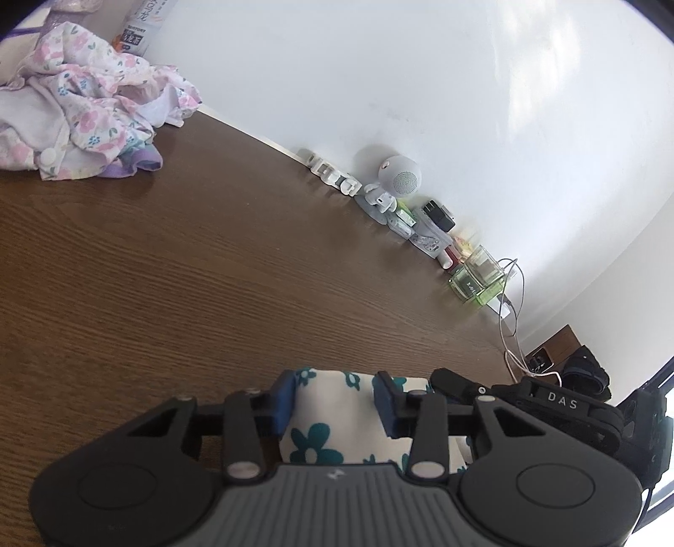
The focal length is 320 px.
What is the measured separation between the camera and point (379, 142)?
541 millimetres

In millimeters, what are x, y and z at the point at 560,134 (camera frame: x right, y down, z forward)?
(582, -443, 565)

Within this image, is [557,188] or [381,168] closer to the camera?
[381,168]

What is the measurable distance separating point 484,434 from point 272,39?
1.775ft

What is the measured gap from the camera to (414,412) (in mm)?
103

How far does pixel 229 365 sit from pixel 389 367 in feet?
0.510

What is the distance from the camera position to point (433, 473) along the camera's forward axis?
5.9 centimetres

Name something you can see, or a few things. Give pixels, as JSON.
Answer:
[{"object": "tall white plastic bottle", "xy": [140, 25]}]

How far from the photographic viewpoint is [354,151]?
54.4 cm

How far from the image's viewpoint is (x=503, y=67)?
43.0 cm

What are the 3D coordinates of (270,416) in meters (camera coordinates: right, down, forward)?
(-0.021, 0.036, 0.095)

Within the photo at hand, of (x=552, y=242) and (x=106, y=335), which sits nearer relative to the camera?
(x=106, y=335)

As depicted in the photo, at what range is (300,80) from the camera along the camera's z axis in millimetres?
416

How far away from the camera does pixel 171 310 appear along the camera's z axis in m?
0.165

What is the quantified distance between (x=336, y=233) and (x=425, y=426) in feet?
1.152

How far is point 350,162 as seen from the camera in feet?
1.844

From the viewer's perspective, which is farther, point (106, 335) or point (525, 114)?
point (525, 114)

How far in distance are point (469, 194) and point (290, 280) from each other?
0.600 m
